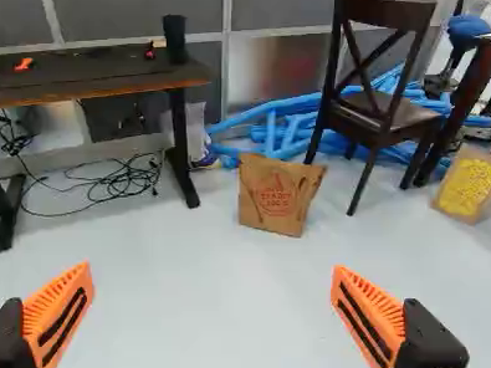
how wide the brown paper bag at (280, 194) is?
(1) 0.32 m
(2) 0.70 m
(1)
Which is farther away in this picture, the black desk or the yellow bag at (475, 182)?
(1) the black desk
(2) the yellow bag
(2)
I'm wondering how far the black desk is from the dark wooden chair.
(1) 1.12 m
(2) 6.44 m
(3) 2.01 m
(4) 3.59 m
(1)
